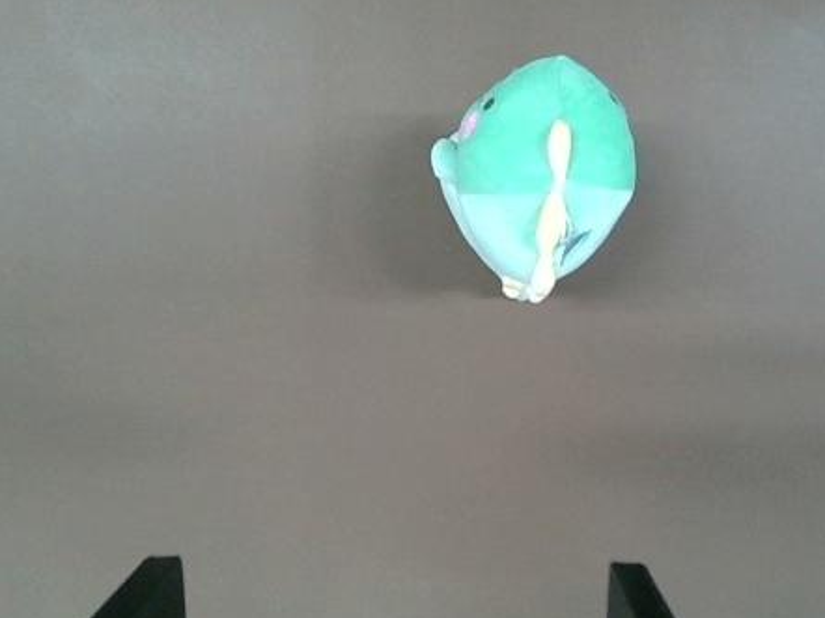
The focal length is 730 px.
The horizontal and vertical correction to target the green plush is 6 centimeters right and 11 centimeters up.
